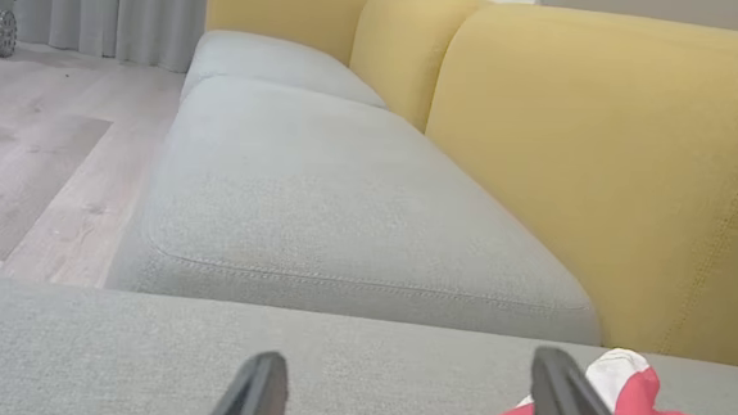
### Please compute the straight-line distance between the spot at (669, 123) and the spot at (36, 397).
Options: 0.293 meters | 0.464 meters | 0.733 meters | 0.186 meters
0.733 meters

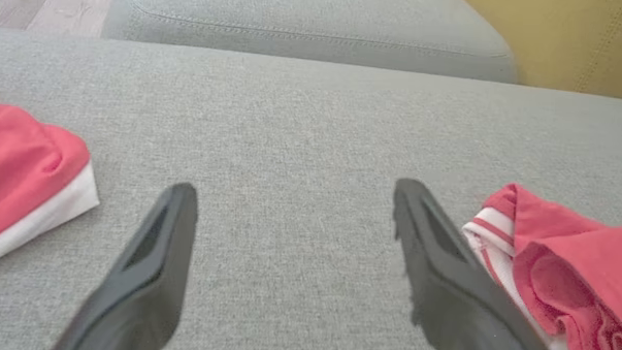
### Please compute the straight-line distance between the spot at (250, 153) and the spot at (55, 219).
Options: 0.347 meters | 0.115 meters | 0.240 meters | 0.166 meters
0.115 meters

